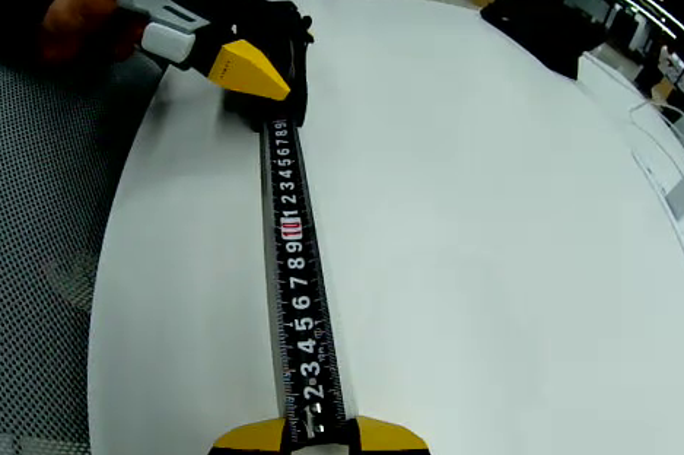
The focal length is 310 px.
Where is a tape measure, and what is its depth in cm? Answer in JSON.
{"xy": [304, 339], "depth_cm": 12.1}
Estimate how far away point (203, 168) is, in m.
0.192
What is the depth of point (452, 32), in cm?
30.4
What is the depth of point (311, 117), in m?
0.210
